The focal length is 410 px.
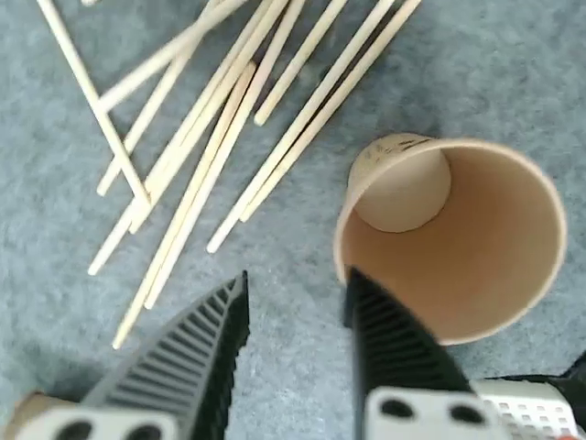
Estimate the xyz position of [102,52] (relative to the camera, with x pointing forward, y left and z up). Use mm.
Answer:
(208, 95, 84)

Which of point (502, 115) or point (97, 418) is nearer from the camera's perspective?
point (97, 418)

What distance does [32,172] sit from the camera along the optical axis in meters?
0.228

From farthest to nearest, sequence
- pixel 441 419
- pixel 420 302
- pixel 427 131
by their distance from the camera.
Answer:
pixel 427 131
pixel 420 302
pixel 441 419

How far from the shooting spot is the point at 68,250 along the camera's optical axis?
0.241 meters

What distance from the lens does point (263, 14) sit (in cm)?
19.7

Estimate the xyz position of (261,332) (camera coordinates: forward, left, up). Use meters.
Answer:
(0.253, 0.019, -0.069)

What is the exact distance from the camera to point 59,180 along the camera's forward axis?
229mm

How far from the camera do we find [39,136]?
22.2 centimetres

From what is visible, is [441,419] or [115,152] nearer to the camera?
[441,419]

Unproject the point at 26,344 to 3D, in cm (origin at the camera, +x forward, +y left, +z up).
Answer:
(26.3, 16.9, -7.9)

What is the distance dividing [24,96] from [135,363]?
19.0 centimetres

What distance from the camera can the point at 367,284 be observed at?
0.121 m

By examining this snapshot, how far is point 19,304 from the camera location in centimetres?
25.4

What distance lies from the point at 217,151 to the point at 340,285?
0.103 meters

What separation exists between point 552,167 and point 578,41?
61 millimetres

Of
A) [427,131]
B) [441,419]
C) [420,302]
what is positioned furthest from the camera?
[427,131]

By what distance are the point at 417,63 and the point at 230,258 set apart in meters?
0.143

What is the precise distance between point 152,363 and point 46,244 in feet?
0.617

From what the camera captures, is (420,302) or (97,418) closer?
(97,418)

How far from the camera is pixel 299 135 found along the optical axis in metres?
0.217

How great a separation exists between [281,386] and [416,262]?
127 millimetres

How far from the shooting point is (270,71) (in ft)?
0.678
